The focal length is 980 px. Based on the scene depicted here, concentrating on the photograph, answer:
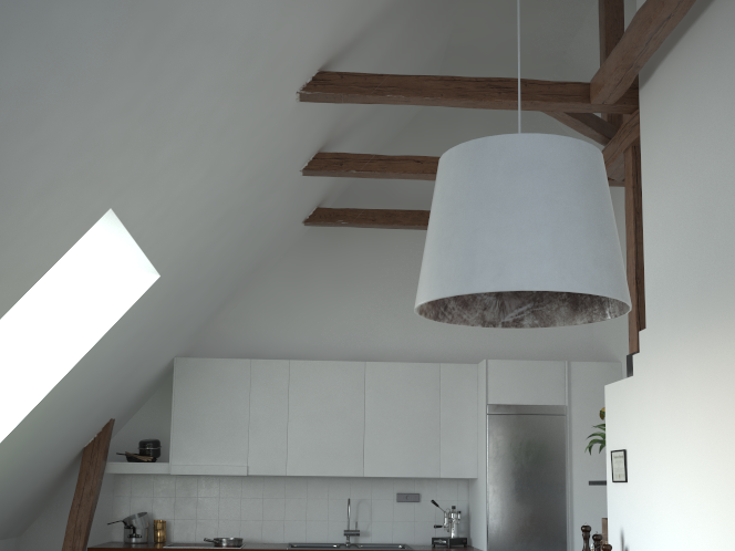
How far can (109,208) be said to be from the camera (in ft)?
14.3

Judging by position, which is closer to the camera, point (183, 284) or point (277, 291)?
point (183, 284)

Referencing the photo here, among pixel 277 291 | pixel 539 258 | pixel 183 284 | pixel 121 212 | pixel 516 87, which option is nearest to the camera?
pixel 539 258

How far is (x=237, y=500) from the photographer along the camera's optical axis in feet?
26.0

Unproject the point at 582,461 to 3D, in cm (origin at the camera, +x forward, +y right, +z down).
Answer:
(740, 164, 142)

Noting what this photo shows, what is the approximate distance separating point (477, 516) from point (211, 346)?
8.48ft

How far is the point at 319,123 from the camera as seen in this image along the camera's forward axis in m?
6.26

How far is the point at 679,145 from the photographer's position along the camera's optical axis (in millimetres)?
4782

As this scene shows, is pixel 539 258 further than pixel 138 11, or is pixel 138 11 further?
pixel 138 11

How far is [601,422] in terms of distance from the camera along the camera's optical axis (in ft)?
24.5

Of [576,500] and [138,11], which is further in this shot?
[576,500]

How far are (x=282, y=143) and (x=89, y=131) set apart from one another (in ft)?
7.56

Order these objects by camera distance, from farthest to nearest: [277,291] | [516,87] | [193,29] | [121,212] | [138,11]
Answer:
[277,291]
[516,87]
[121,212]
[193,29]
[138,11]

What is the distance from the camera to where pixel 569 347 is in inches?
329

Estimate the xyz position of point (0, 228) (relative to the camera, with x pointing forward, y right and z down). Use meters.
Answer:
(3.64, -1.35, -0.17)

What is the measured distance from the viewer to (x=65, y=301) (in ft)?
18.8

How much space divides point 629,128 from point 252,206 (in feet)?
7.82

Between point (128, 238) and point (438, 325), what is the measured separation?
3901 millimetres

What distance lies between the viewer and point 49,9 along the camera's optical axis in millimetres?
2903

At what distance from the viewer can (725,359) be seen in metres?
4.13

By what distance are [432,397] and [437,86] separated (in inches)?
120

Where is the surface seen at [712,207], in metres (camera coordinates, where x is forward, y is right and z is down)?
(4.34, 1.52, -0.30)

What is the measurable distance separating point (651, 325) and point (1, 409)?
11.9 feet
